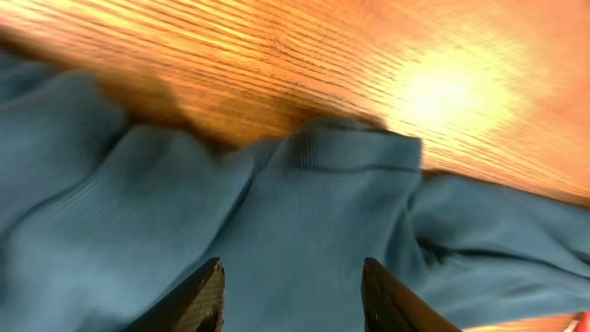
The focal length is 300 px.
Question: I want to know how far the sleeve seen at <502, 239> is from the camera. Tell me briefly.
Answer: Approximately 250 mm.

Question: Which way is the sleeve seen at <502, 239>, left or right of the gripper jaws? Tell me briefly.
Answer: Right!

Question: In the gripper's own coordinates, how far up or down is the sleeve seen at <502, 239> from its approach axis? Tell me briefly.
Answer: The gripper should go 93 mm down.

